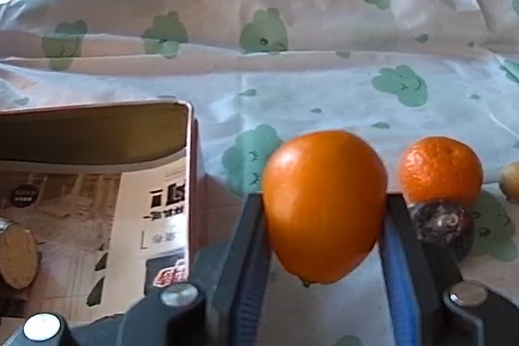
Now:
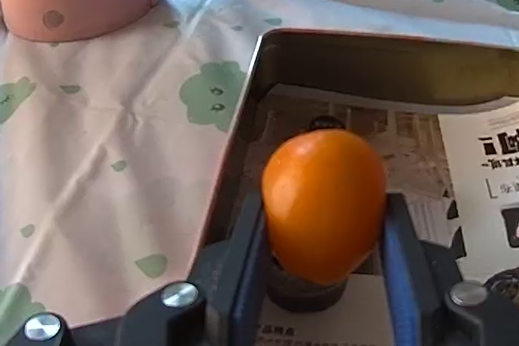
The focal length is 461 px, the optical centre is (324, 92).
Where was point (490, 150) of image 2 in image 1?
[157, 202]
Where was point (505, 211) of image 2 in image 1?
[150, 261]
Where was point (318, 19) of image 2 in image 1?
[54, 94]
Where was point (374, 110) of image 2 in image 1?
[68, 175]
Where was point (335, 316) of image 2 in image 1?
out of view
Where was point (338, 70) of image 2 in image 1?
[30, 143]
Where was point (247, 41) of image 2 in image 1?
out of view
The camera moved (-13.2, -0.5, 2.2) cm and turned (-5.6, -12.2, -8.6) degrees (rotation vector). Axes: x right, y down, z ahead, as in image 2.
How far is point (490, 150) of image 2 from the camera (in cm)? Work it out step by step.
Same point in image 1: (157, 202)
Lens distortion: too large to triangulate
Depth by eye ≈ 23.0 cm
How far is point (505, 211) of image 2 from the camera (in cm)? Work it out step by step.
Same point in image 1: (150, 261)
Lens distortion: too large to triangulate
Depth by eye ≈ 19.7 cm
